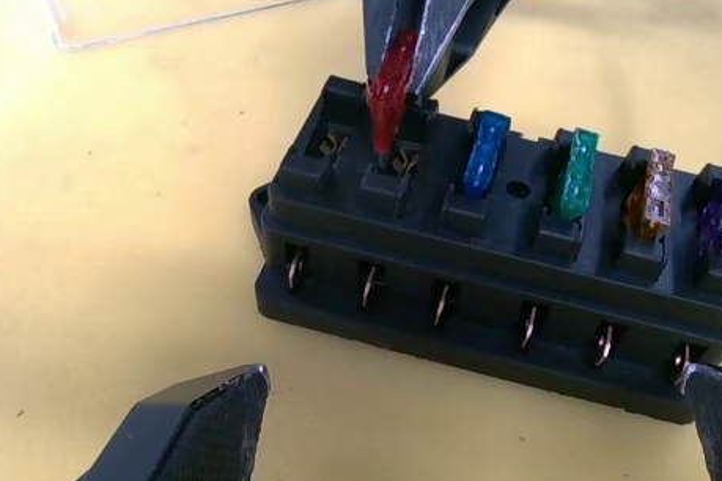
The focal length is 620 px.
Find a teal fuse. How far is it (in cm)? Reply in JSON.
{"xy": [570, 203], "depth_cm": 11.9}
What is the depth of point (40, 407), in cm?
11.9
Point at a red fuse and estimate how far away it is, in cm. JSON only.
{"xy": [384, 95], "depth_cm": 11.6}
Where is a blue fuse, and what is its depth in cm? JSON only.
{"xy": [493, 126], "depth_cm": 12.6}
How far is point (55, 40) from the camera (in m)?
0.178
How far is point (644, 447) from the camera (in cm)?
13.2
